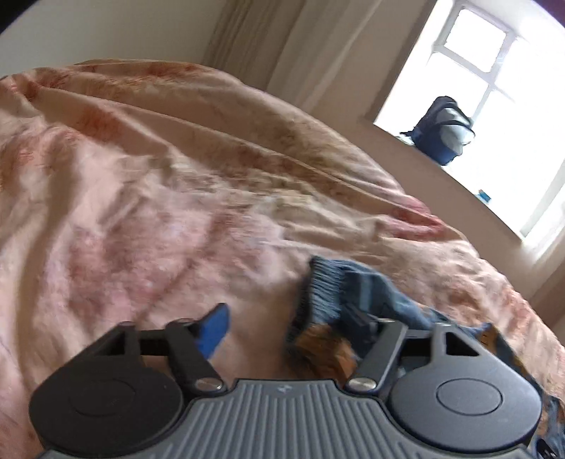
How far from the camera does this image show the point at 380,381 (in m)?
0.06

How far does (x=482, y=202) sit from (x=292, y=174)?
153.4 centimetres

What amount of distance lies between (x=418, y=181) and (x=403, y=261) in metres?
1.40

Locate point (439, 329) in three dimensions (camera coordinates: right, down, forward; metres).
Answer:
(0.057, 0.031, 0.082)

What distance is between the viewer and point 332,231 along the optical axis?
0.27 m

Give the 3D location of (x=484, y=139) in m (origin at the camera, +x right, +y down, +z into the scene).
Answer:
(1.580, -0.852, 1.511)

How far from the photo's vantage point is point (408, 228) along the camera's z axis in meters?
0.33

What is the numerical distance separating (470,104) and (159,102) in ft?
7.51

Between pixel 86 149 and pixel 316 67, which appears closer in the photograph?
pixel 86 149

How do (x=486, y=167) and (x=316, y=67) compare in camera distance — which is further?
(x=486, y=167)

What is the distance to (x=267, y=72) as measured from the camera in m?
1.52

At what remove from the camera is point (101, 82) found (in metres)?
0.32

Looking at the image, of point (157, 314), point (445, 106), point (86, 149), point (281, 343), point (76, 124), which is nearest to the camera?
point (157, 314)

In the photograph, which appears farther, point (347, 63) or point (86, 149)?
point (347, 63)

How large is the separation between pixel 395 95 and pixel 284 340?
175.2cm

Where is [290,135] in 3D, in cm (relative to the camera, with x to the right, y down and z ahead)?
(0.7, -16.2, 35.9)

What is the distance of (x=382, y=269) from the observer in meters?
0.26

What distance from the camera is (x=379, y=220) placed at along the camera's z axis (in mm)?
312

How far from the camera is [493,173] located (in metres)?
1.52

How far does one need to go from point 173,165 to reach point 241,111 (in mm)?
156

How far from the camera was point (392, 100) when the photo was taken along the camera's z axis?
4.574 feet

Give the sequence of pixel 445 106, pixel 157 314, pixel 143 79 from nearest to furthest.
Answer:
pixel 157 314
pixel 143 79
pixel 445 106

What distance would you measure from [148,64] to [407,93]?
1787mm
